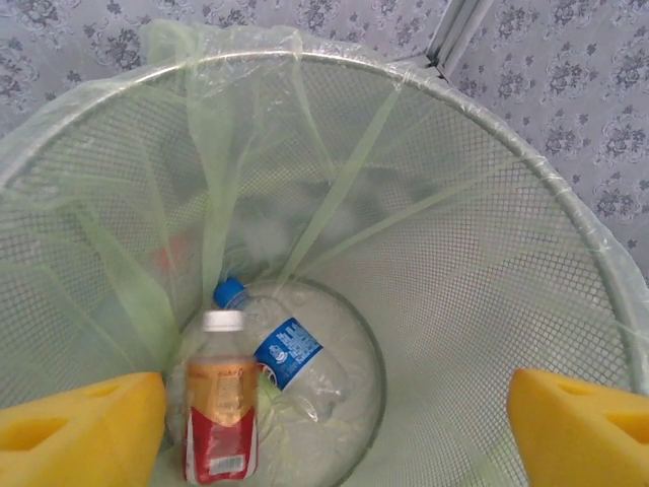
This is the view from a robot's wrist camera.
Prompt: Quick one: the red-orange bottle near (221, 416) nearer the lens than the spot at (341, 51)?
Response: no

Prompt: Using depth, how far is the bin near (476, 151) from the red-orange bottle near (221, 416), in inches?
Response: I get 9.8 in.

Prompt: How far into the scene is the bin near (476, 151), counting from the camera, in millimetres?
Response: 212 mm or so.

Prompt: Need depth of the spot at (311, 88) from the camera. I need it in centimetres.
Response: I'd say 21.0 cm.

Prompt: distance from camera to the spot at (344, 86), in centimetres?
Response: 21.1 cm from the camera.

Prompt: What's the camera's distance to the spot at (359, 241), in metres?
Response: Estimated at 0.327 m.

